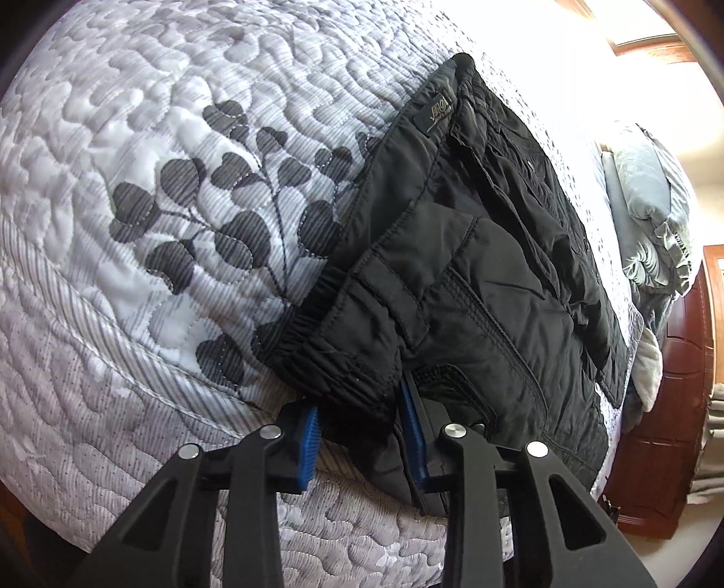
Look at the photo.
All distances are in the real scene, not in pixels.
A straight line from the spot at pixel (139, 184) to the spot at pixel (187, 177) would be 21mm long.
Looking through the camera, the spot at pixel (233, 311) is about 96mm away.
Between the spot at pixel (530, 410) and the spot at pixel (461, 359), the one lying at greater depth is the spot at pixel (530, 410).
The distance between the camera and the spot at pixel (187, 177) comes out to 84mm.
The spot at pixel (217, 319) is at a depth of 93mm.
